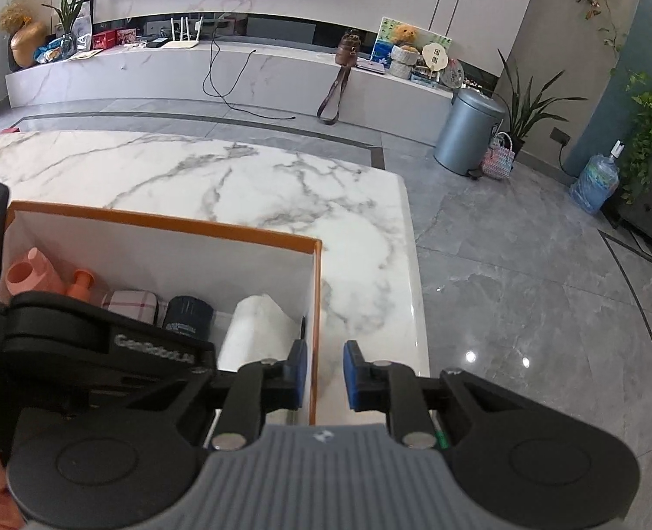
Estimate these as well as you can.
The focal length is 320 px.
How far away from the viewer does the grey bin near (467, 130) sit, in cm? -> Its depth is about 133.7 centimetres.
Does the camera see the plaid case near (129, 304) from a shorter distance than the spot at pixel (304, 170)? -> Yes
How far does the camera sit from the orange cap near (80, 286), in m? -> 0.245 metres, roughly.
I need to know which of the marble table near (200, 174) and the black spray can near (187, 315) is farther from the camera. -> I think the marble table.
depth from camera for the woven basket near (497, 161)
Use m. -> The camera is 1.492 metres from the woven basket near (497, 161).
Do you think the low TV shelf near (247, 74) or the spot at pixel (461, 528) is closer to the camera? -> The spot at pixel (461, 528), it seems.
